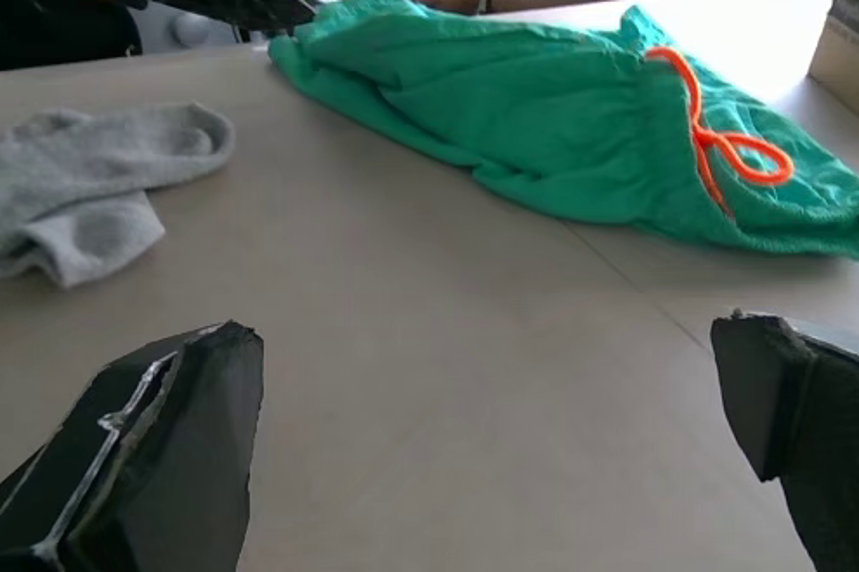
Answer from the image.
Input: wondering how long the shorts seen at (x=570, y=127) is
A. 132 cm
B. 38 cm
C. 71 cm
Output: B
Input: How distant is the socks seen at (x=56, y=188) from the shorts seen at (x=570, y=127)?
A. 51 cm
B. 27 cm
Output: B
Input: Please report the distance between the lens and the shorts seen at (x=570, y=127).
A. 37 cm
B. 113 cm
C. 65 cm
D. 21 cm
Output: A
